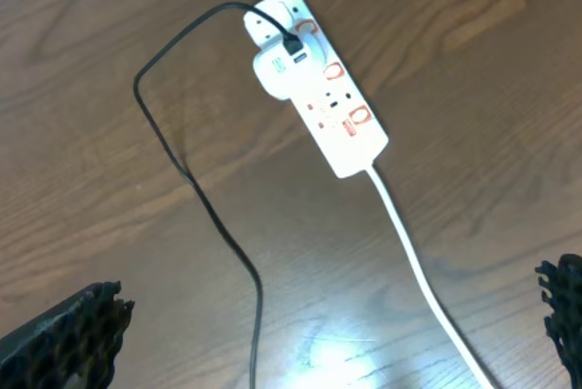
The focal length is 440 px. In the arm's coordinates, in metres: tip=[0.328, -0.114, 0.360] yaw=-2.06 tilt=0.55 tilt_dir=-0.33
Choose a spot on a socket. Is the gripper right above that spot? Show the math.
Socket: at (321, 95)
Going straight down, the gripper lands at: (353, 218)
Error right in the image ~ -0.033 m
Error up in the image ~ 0.125 m
Image right, in the arm's axes = (cos(yaw), sin(yaw)) = (cos(-2.06), sin(-2.06)) = (-0.470, -0.883)
Image up, in the arm's axes = (-sin(yaw), cos(yaw)) = (0.883, -0.470)
Move = error right * image right + error up * image up = -0.033 * (-0.470, -0.883) + 0.125 * (0.883, -0.470) = (0.126, -0.030) m
Target = tip + move = (0.328, -0.114) + (0.126, -0.030) = (0.454, -0.144) m
Distance to move = sqrt(0.126**2 + (-0.030)**2) = 0.130 m
Lined up (within 0.02 m)? 0.130 >= 0.02, so no
